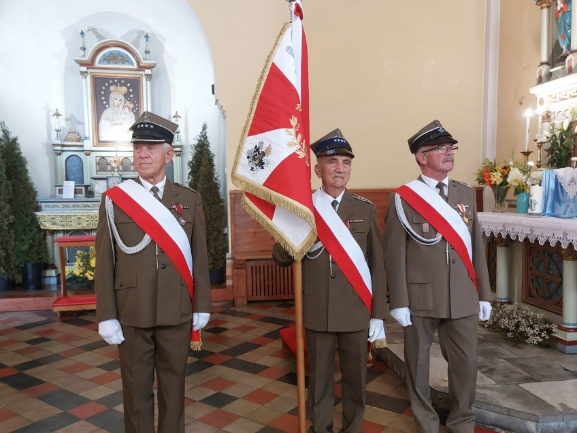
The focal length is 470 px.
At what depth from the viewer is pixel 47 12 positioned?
658cm

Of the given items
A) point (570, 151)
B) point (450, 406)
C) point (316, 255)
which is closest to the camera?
point (316, 255)

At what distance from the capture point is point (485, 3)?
5.85 metres

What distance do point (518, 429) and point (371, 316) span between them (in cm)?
113

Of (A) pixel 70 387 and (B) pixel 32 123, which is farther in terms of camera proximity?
(B) pixel 32 123

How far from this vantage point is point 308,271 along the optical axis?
90.7 inches

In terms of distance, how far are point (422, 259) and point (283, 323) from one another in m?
2.67

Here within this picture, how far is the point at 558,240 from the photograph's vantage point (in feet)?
11.7

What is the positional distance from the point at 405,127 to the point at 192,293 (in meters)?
4.39

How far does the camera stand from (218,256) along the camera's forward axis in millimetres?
5863

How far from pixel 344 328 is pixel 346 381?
11.6 inches

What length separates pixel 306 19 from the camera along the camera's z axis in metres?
5.64

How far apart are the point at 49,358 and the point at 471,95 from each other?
5.45 metres

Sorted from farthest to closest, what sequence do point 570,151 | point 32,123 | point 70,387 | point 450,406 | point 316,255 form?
point 32,123, point 570,151, point 70,387, point 450,406, point 316,255

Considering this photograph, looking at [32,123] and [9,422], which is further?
[32,123]

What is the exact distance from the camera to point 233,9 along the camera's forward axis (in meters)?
5.60

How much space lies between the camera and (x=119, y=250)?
2107mm

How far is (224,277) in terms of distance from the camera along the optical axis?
5988 millimetres

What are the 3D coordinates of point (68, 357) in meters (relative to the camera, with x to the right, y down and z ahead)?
(-1.86, 1.19, 3.89)

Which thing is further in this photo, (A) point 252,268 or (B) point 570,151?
(A) point 252,268

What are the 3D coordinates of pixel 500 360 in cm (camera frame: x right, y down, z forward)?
(151, 103, 335)

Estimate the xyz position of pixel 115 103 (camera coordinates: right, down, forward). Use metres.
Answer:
(-2.51, -1.63, 6.81)

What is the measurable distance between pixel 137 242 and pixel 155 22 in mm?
5789
